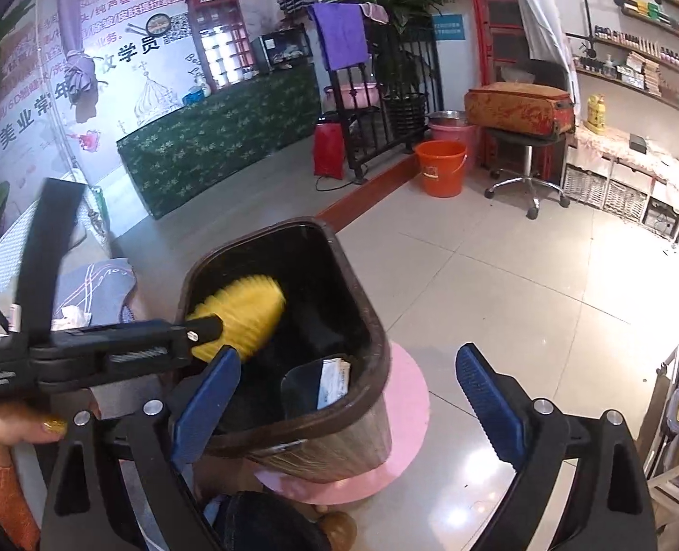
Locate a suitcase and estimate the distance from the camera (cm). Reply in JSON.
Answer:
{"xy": [518, 108], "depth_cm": 89.0}

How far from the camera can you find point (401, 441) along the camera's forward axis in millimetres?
394

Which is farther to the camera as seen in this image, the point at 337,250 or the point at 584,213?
the point at 584,213

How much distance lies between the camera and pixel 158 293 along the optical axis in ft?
3.832

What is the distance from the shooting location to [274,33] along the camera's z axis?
6.201 feet

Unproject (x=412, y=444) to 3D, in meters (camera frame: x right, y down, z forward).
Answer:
(0.111, 0.266, 0.387)

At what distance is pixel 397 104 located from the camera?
1.572 metres

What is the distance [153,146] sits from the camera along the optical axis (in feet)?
5.425

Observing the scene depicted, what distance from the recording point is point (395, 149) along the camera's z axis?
5.611 ft

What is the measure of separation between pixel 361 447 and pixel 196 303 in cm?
25.8

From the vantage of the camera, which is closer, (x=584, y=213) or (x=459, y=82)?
(x=584, y=213)

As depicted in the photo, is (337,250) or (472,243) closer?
(337,250)

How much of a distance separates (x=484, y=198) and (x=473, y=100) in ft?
1.732

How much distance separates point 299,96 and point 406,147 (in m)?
1.297

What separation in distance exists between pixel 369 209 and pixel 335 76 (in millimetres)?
718

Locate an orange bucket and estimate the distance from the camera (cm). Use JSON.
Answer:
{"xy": [440, 167], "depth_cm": 131.6}

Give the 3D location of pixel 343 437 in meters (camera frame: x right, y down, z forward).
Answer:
(0.002, 0.137, 0.217)

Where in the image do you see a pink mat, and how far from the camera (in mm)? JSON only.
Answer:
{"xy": [409, 406], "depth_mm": 435}

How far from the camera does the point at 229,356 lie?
0.331 feet

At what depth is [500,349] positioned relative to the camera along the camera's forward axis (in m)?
0.750
